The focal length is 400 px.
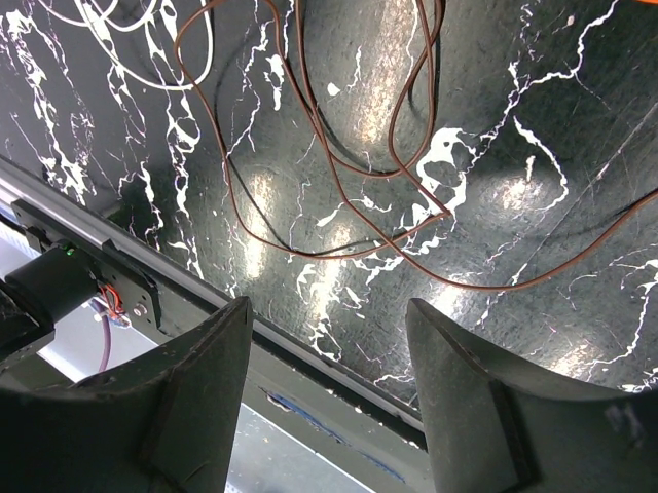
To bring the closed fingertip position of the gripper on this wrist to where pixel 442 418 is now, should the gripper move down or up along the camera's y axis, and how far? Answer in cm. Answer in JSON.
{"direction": "down", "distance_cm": 2.3}

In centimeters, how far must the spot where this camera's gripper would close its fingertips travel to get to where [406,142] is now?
8.2

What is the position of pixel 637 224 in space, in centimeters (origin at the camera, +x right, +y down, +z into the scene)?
(11.7, -1.0, 15.2)

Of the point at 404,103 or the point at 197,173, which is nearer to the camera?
the point at 404,103

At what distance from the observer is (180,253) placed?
0.33 metres

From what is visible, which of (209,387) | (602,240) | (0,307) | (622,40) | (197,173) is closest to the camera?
(209,387)

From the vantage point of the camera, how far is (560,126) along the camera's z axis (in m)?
0.15

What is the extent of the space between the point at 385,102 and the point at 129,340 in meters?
0.47

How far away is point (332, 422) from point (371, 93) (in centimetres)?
29.1

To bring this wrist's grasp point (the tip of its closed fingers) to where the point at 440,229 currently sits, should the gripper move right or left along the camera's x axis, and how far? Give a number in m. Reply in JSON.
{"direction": "right", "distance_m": 0.054}

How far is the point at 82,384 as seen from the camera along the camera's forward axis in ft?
0.23

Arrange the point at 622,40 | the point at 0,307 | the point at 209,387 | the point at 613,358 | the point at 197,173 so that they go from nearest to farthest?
the point at 209,387
the point at 622,40
the point at 613,358
the point at 197,173
the point at 0,307

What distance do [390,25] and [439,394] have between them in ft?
0.44

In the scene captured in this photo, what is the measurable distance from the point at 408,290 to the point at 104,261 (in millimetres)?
310

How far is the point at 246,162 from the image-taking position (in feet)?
0.77

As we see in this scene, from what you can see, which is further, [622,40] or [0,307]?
[0,307]

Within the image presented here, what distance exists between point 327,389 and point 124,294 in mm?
233

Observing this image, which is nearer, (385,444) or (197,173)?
(197,173)

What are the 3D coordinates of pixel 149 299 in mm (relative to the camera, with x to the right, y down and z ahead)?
(-178, 47, 388)

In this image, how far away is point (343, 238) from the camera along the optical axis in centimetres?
23.1

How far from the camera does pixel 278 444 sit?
0.45 meters

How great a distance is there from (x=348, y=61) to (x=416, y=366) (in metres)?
0.13

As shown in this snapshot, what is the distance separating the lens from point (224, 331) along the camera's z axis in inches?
4.29

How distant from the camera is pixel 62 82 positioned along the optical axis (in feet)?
0.91

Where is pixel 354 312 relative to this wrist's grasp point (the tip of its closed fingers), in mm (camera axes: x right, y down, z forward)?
(16, 21, 115)

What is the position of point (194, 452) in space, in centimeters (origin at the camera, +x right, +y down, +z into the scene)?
(-3.0, 4.3, 8.6)

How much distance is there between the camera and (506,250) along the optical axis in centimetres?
18.5
